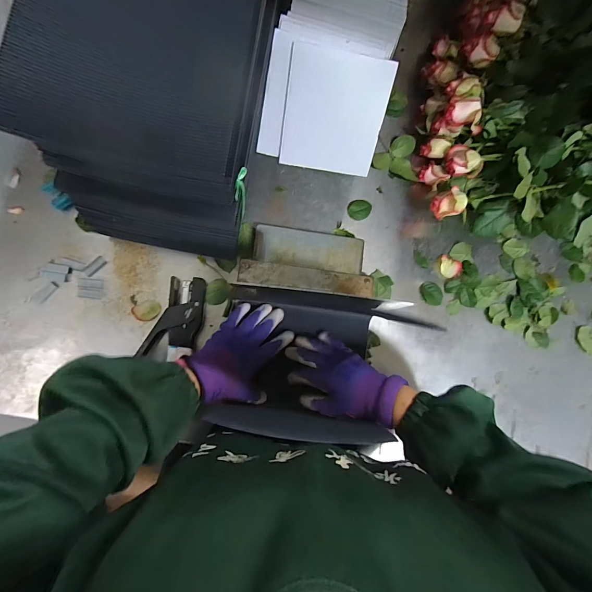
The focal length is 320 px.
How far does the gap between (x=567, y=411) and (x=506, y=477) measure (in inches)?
16.46

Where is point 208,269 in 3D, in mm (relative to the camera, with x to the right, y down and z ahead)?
(-142, -43, 518)

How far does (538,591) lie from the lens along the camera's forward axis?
17.6 centimetres

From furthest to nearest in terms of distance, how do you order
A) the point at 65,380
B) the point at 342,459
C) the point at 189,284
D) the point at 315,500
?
the point at 189,284, the point at 65,380, the point at 342,459, the point at 315,500

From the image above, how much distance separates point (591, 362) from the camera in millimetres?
597

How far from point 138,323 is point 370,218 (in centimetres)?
41.9

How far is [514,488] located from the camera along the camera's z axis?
0.288 m

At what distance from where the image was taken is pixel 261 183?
0.538 metres

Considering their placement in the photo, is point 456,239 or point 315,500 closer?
point 315,500

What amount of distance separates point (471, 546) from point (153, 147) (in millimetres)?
460

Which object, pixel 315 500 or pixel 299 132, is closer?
pixel 315 500

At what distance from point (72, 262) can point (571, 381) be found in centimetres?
87.6

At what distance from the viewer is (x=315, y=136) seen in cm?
52.7

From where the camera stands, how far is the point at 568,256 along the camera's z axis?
1.991ft

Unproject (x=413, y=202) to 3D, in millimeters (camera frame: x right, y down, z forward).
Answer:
(212, -168, 579)

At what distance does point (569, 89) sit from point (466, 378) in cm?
49.4

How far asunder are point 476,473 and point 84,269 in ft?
1.863

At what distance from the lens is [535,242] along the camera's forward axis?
1.931 feet

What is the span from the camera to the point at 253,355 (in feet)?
1.480

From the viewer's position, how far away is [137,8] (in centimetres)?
33.6

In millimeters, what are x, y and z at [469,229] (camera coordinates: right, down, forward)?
(316, -121, 584)

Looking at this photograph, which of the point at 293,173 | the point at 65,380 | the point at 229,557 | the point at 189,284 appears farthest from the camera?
the point at 293,173

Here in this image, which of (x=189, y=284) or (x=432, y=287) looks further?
(x=432, y=287)
